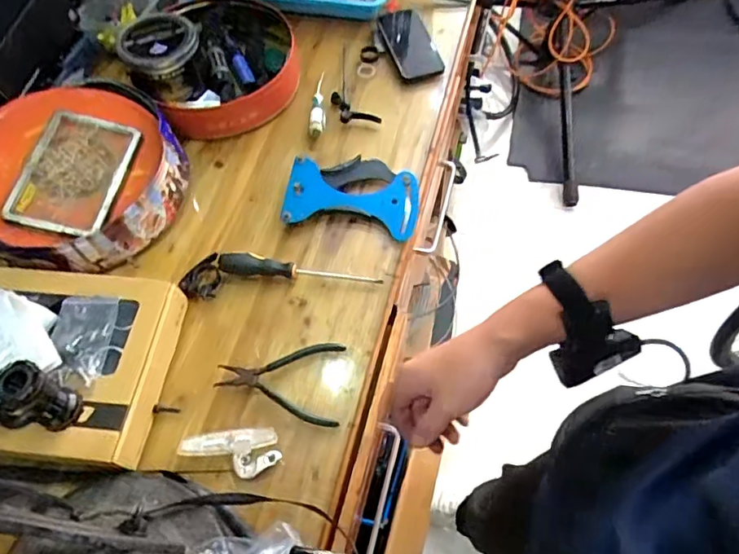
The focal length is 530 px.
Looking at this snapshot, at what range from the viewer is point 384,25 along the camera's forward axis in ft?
3.17

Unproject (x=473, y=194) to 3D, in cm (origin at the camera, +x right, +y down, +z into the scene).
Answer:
(33.9, -26.8, 170.8)

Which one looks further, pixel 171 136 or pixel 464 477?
pixel 464 477

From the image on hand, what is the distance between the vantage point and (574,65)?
206.6 centimetres

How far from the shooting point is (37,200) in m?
0.71

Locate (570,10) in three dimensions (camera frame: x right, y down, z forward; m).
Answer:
(0.759, -1.006, 1.983)

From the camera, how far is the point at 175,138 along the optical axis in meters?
0.81

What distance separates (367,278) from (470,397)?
32.7 cm

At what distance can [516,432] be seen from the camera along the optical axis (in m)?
1.16

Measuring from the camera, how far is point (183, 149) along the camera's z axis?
0.82 meters

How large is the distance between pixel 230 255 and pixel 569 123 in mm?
1830

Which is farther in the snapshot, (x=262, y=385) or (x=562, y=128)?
(x=562, y=128)

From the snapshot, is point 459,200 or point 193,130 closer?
point 193,130

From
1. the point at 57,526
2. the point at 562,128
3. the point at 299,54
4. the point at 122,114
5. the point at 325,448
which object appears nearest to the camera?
the point at 57,526

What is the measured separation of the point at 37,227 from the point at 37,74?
1.036ft

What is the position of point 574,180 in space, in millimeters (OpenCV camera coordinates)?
(701, -331, 1802)

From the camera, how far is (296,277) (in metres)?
0.72

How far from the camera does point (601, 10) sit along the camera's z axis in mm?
2125

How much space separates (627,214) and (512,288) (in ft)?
1.57

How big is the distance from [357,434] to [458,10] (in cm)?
81.9

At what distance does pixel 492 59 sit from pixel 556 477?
181.3 cm

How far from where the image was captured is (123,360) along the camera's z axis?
24.70 inches

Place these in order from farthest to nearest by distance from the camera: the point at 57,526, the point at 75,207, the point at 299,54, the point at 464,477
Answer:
the point at 464,477, the point at 299,54, the point at 75,207, the point at 57,526
